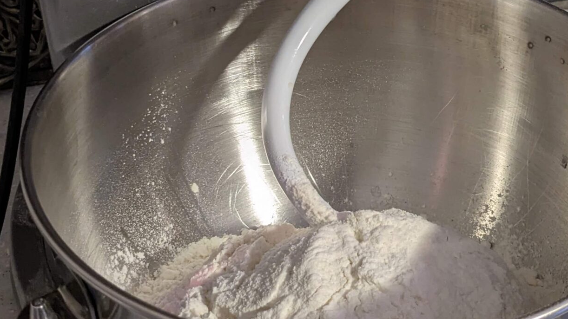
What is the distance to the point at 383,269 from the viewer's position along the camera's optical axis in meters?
0.46

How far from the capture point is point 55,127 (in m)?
0.45

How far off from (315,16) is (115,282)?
0.60 ft

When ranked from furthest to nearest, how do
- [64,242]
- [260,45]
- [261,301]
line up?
[260,45]
[261,301]
[64,242]

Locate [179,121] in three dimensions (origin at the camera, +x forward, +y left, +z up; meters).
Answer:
(0.56, 0.06, 0.02)

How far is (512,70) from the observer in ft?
1.72

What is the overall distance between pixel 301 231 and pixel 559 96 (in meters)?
0.16

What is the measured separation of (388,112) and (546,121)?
0.10 m

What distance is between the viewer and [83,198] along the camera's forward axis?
0.50 meters

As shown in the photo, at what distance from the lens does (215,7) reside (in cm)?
52

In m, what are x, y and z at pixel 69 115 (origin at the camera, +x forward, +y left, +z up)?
(0.47, 0.11, 0.02)

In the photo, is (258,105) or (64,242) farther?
(258,105)

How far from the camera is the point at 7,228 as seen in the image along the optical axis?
1.92 ft

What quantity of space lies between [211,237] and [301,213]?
80mm

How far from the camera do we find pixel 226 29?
0.54 m

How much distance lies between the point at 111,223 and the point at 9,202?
12 cm

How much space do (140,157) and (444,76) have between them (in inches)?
7.5

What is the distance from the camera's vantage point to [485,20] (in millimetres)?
515

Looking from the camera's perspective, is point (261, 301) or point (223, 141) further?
point (223, 141)

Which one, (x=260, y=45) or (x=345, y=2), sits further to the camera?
(x=260, y=45)

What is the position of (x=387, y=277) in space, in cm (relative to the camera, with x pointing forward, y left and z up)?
(46, -5, -6)

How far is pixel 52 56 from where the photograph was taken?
0.51 meters

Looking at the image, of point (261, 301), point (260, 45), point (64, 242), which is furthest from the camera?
point (260, 45)
